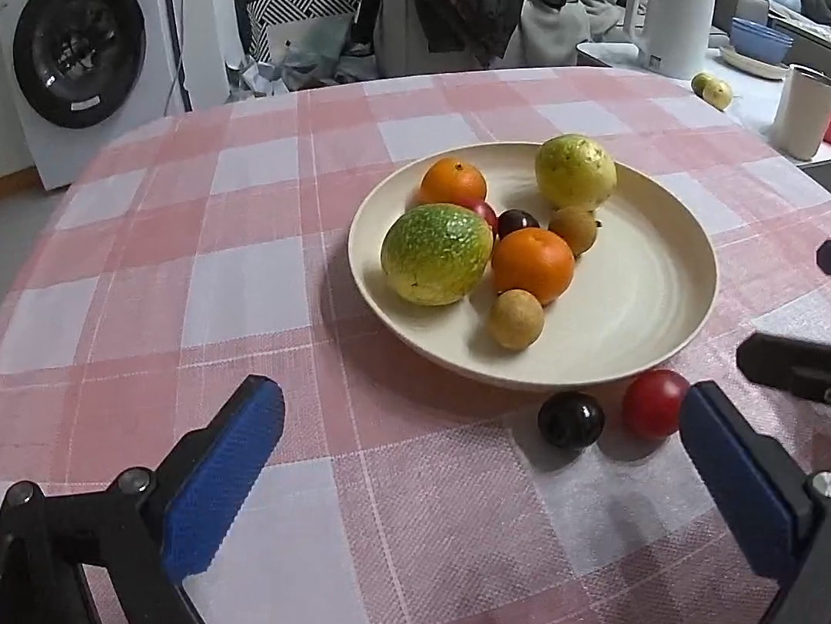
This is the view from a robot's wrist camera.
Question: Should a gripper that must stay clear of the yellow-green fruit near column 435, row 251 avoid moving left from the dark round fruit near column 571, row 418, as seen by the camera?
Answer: Yes

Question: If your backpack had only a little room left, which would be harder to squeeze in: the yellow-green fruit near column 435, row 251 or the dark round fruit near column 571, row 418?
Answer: The yellow-green fruit

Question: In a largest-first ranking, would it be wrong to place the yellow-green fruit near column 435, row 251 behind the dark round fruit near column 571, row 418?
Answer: Yes

